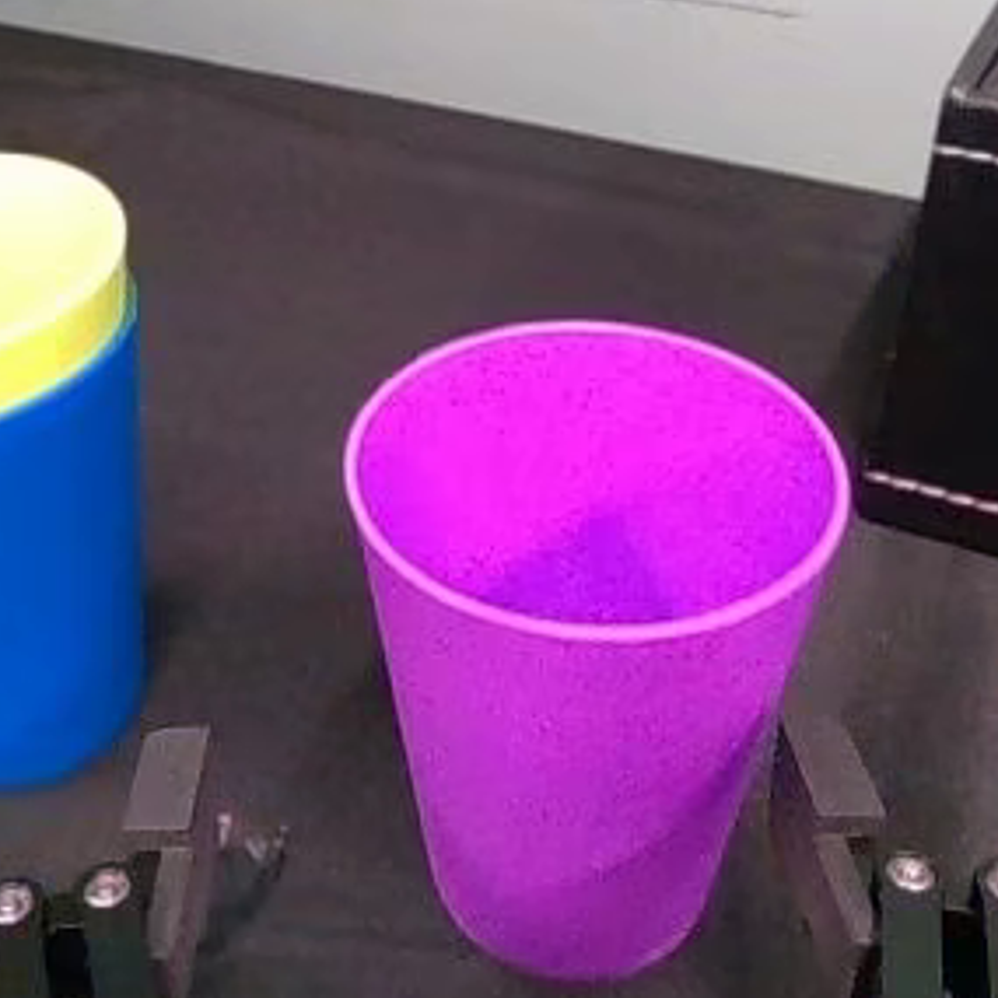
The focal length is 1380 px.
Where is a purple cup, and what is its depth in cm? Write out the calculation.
Location: (597, 506)
Edges: (561, 323), (694, 921)
Size in the image = √((694 − 561)² + (921 − 323)²) = 613 px
Actual size ≈ 9.0 cm
Distance = focal length × actual size / size in the image = 1380 × 9.0 / 613 = 20.3 cm
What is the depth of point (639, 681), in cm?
15.5
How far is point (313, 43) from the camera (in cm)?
80.2
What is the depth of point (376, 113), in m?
0.460
